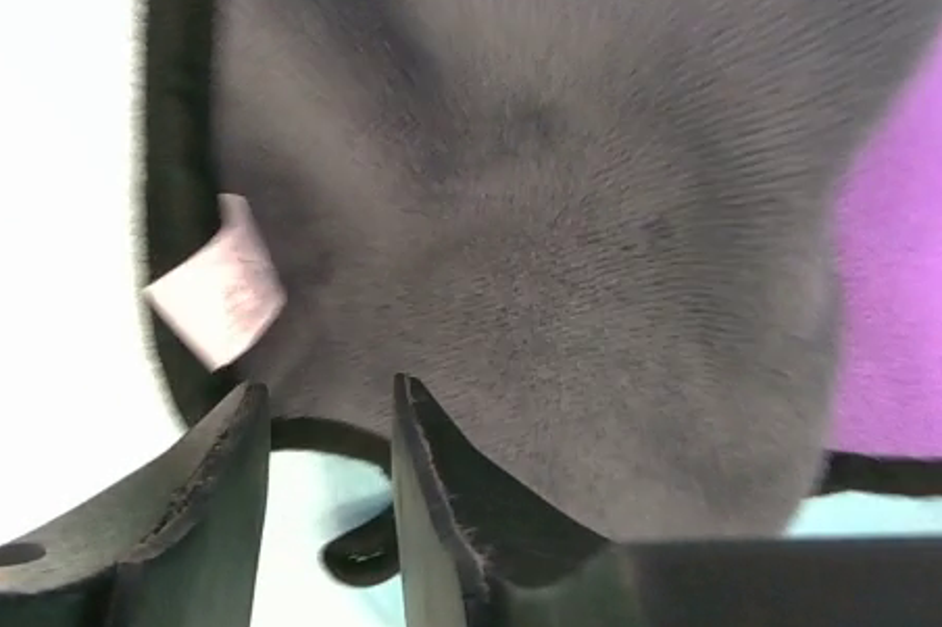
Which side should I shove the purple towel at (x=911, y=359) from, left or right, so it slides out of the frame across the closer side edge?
left
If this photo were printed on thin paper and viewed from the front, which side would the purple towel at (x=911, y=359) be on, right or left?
right
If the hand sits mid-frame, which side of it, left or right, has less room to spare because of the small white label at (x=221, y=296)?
left
